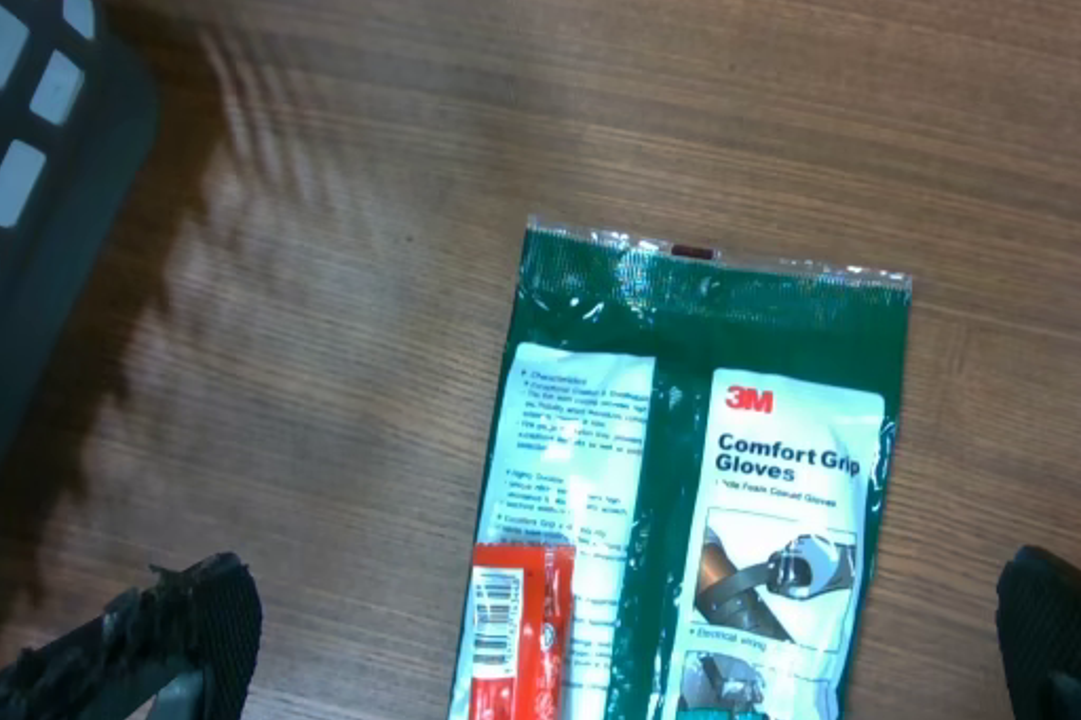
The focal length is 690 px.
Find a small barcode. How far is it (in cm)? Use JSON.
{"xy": [495, 590], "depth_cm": 21.7}
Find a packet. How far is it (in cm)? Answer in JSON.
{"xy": [706, 362], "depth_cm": 23.9}
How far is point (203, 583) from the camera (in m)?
0.08
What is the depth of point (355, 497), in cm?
24.6
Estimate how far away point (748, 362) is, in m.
0.24
